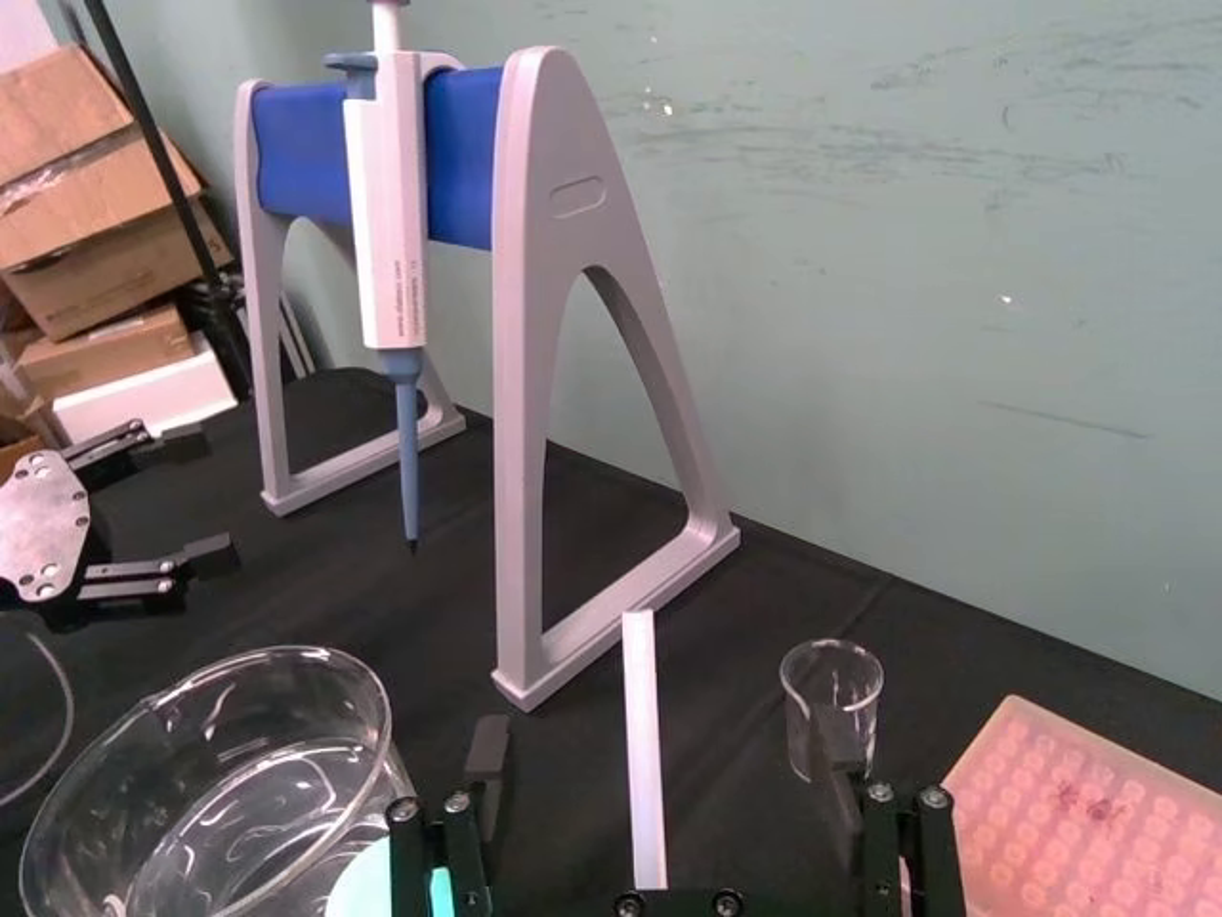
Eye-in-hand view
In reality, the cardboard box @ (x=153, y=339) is 4.1 inches wide.
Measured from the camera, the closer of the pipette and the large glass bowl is the large glass bowl.
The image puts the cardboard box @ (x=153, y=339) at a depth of 58.7 inches.
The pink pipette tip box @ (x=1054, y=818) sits 9.2 inches from the camera.
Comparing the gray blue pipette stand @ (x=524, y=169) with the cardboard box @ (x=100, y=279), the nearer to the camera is the gray blue pipette stand.
